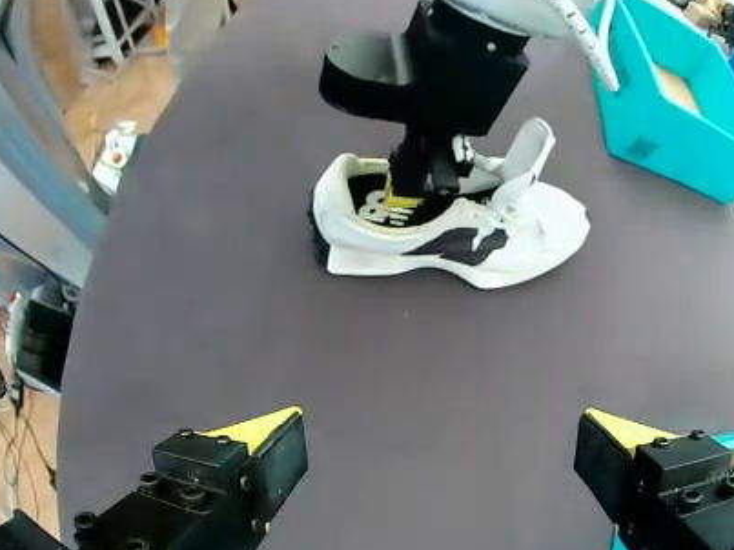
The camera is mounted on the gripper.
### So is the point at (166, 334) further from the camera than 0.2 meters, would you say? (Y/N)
Y

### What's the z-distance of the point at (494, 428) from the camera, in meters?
0.338 meters or so.

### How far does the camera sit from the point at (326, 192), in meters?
It's 0.302 meters away.

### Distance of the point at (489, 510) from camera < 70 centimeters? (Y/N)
Y

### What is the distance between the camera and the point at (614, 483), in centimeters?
Estimated at 6.9 centimeters.

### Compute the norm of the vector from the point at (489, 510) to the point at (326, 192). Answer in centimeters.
About 32.9 centimeters.

